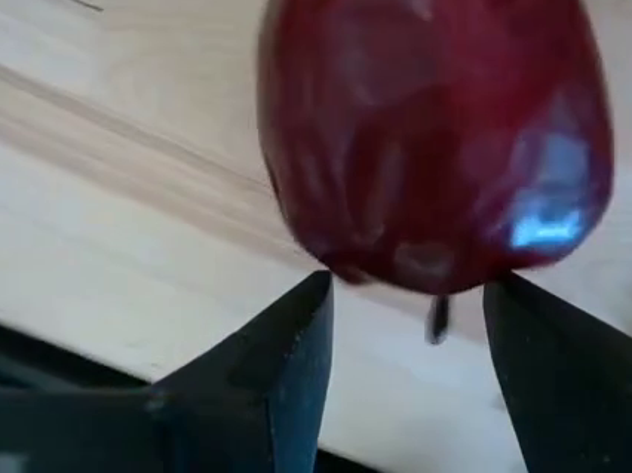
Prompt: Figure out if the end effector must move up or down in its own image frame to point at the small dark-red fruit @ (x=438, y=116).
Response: up

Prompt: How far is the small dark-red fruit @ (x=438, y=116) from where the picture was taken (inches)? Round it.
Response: 3

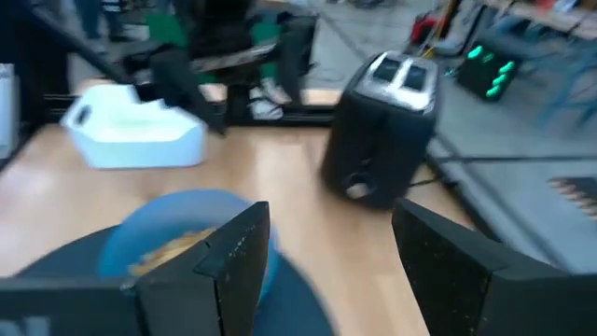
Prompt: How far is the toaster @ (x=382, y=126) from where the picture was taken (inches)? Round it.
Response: 16

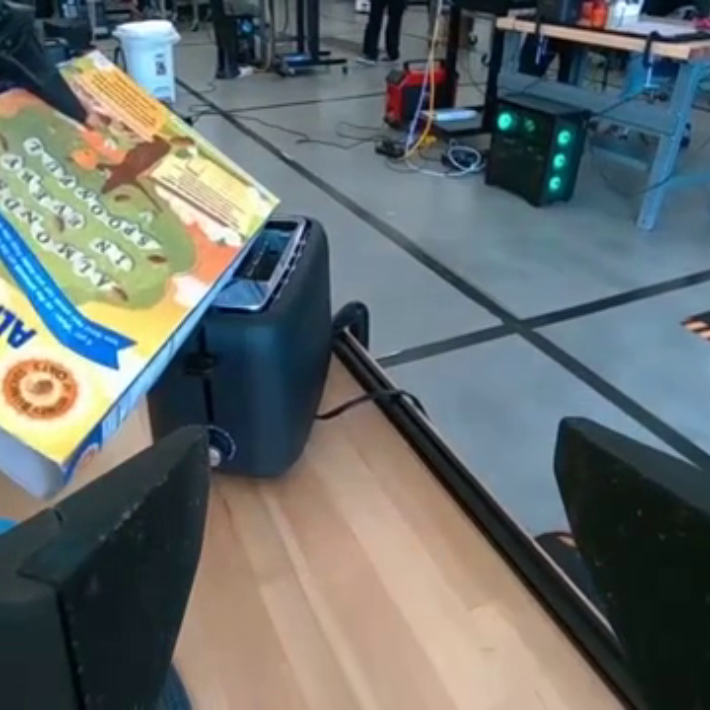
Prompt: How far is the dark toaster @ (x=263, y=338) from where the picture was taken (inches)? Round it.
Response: 21

